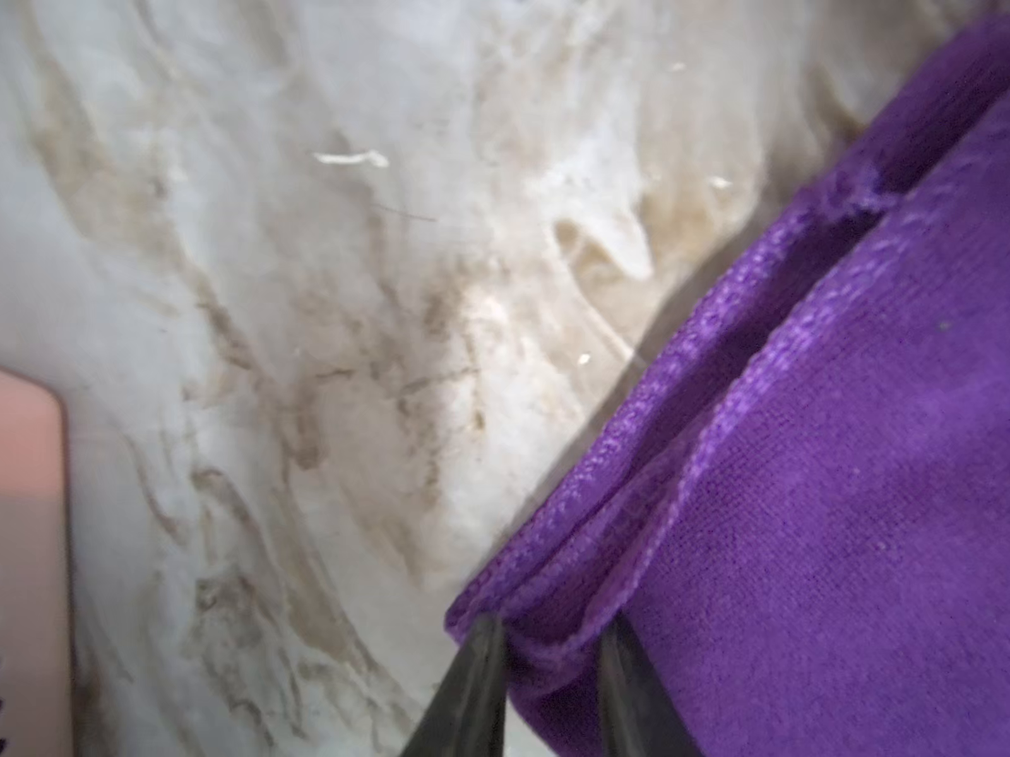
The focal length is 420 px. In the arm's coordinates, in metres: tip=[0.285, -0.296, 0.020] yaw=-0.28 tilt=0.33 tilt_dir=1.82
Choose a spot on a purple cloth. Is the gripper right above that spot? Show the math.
Purple cloth: pixel (861, 508)
Going straight down, the gripper lands at: (555, 631)
Offset right in the picture ~ 0.056 m
Offset up in the picture ~ 0.034 m
Picture right, in the arm's axes = (cos(yaw), sin(yaw)) = (cos(-0.28), sin(-0.28)) = (0.961, -0.276)
Picture up, in the arm's axes = (-sin(yaw), cos(yaw)) = (0.276, 0.961)
Move = offset right * picture right + offset up * picture up = 0.056 * (0.961, -0.276) + 0.034 * (0.276, 0.961) = (0.063, 0.017) m
Goal = tip + move = (0.285, -0.296) + (0.063, 0.017) = (0.348, -0.279) m
Length of the move = sqrt(0.063**2 + 0.017**2) = 0.065 m
Lined up (within 0.02 m)? 0.065 >= 0.02, so no
